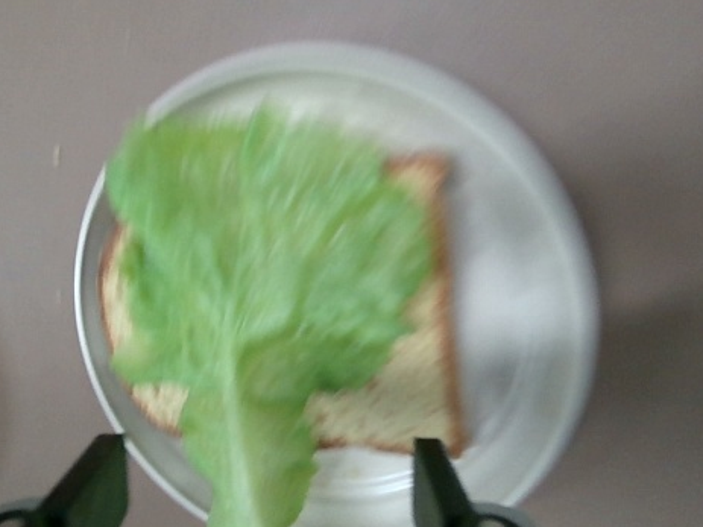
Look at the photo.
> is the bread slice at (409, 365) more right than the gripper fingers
yes
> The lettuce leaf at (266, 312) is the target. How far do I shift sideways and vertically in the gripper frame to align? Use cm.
left 0.4 centimetres; up 3.5 centimetres
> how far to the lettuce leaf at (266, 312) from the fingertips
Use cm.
around 4.7 centimetres
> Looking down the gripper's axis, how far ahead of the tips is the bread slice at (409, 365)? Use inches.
around 2.1 inches
